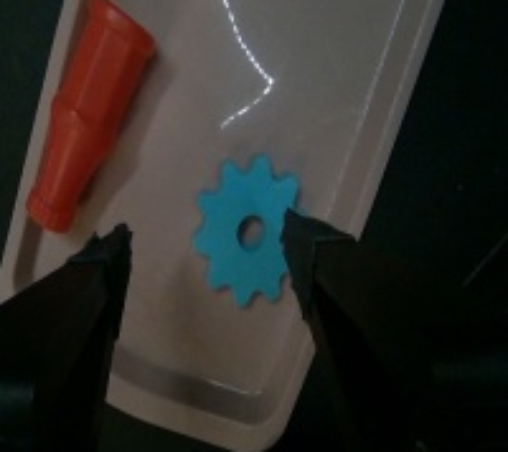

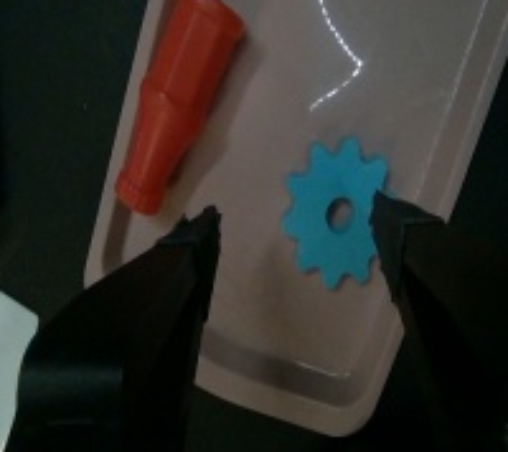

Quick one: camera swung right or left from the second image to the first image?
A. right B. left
A. right
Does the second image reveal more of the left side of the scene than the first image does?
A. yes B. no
A. yes
